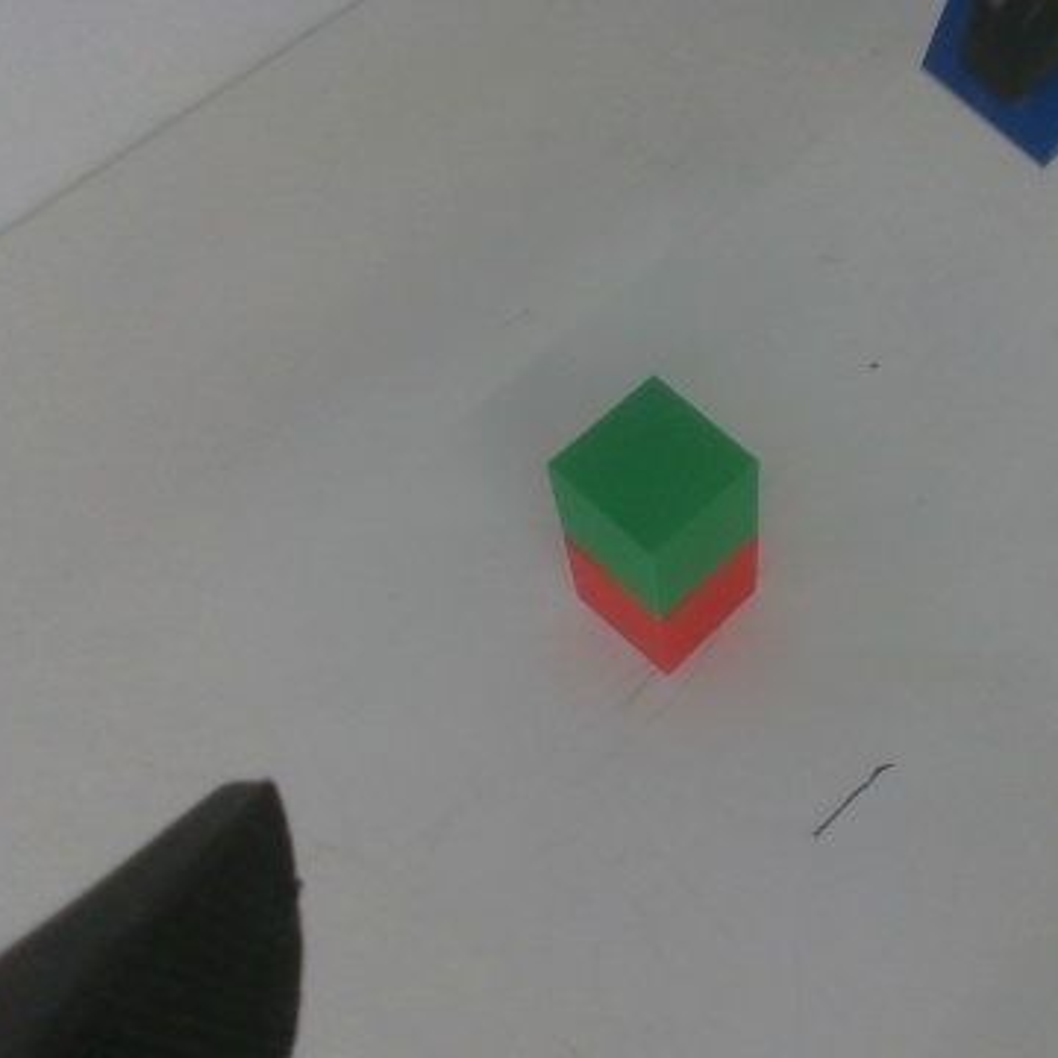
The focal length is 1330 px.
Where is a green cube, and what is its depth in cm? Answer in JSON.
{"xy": [653, 474], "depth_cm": 42.7}
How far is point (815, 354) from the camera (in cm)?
59.0
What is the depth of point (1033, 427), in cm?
55.7
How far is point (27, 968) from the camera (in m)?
0.086
